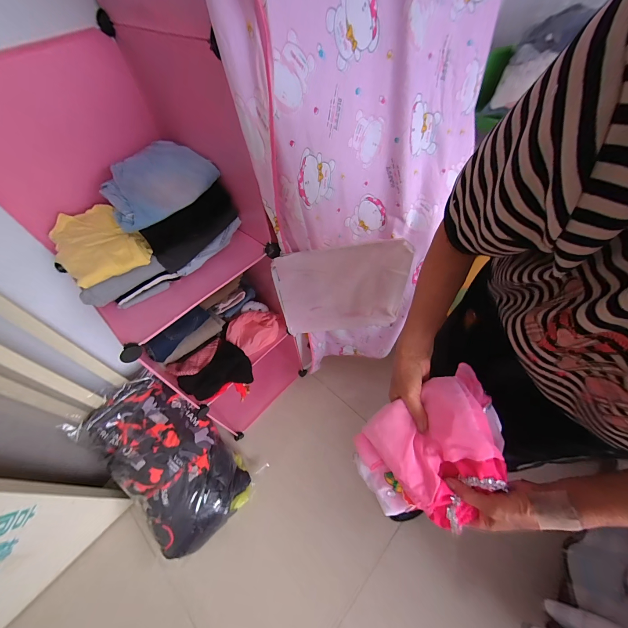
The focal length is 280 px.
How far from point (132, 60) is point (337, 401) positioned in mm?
1250

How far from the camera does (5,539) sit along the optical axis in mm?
675

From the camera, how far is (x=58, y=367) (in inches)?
29.32

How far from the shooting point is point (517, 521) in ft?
1.114

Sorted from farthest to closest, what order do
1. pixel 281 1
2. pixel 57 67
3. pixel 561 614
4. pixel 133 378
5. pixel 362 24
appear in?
pixel 133 378 > pixel 561 614 > pixel 57 67 > pixel 362 24 > pixel 281 1

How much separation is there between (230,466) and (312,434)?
405mm

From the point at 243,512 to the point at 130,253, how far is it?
3.126 feet

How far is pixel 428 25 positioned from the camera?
0.511 metres

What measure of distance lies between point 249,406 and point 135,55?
1077 millimetres

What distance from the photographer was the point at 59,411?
2.579 feet

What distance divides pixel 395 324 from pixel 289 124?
0.693 m

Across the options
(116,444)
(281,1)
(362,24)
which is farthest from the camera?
(116,444)

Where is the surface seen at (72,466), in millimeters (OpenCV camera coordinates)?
(-745, 469, 868)

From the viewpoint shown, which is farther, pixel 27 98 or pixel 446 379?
pixel 27 98

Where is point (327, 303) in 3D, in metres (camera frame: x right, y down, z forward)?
(0.040, -0.032, 0.837)

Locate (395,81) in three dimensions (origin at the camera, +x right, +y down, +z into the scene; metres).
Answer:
(0.159, -0.455, 0.551)

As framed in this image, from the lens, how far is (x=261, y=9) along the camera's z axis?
320mm

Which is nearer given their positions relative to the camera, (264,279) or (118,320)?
(118,320)

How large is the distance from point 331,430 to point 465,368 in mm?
949

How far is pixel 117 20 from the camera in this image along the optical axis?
1.632 feet

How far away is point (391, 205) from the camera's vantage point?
72.9 centimetres

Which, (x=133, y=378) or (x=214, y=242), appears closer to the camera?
(x=214, y=242)

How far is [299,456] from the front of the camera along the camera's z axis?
1178 millimetres
